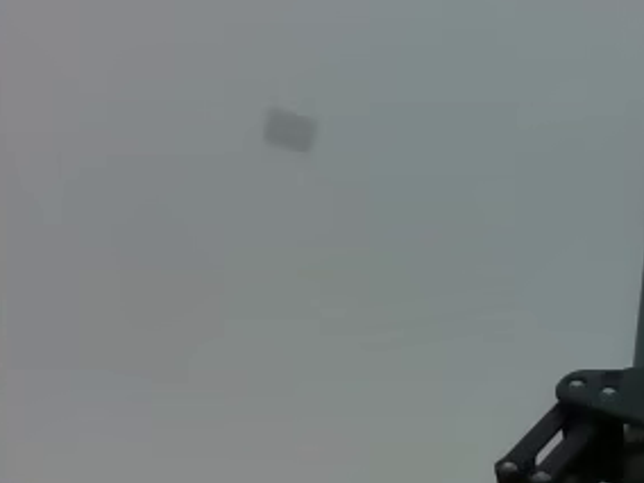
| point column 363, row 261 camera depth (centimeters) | 81.0 |
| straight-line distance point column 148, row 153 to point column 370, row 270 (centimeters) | 15.1 |
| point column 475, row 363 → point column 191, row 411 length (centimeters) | 17.3 |
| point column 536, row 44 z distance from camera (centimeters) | 78.4 |
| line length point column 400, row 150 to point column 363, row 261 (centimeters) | 6.7 |
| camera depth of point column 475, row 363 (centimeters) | 80.3 |
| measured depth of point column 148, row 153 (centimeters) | 82.7 |
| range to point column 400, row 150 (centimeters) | 80.1 |
